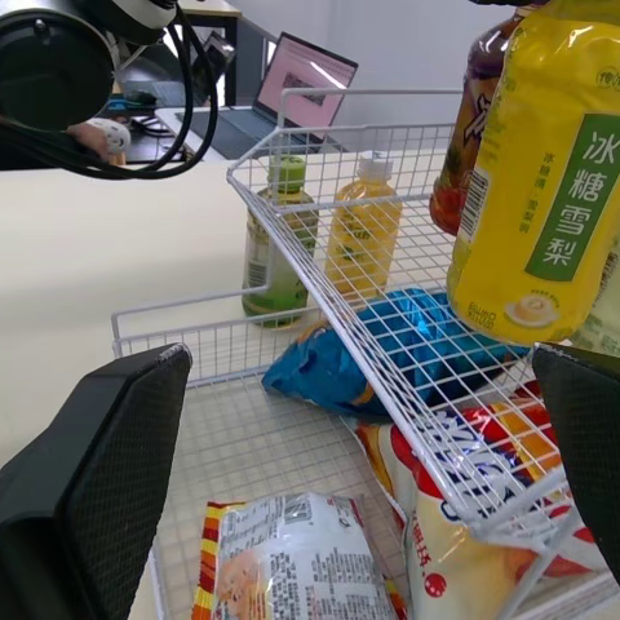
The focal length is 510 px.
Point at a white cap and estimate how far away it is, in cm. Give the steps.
Location: (376, 164)
Edge pixels: (359, 165), (392, 165)
Span in pixels = 392 − 359 = 33 px
Actual span ≈ 2.8 cm
Distance from the camera = focal length × actual span / span in pixels = 510 × 2.8 / 33 = 43.3 cm
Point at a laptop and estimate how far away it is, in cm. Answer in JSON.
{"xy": [318, 71], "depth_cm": 117.8}
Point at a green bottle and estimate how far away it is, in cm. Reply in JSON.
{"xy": [287, 293], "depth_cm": 47.8}
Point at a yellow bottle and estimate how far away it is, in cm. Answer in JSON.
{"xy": [599, 71], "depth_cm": 16.5}
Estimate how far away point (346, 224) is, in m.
0.453
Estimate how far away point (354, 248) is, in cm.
46.7
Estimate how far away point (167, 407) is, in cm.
8.7
